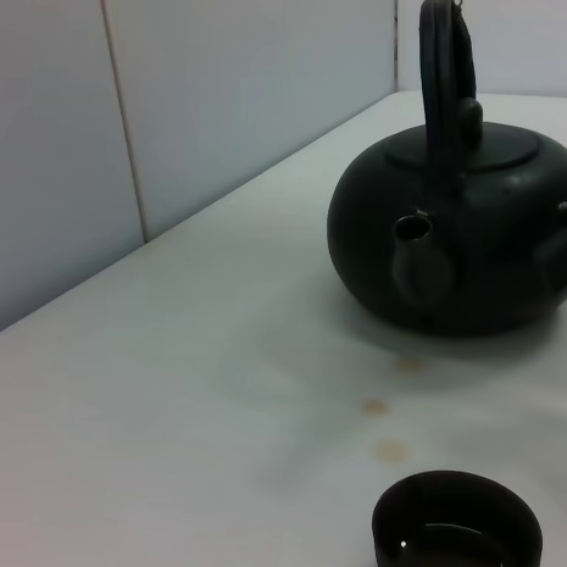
### If y counts upward from the bottom of the image, does max(y of the teapot, y of the handle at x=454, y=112) equal the y of the teapot?
no

### Which way should the camera pan to bring the spout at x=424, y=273 to the middle of the frame: left or right?
right

### Once the picture is rotated 180 degrees, which would have the larger top-origin y pixel value, the handle or the spout?
the handle

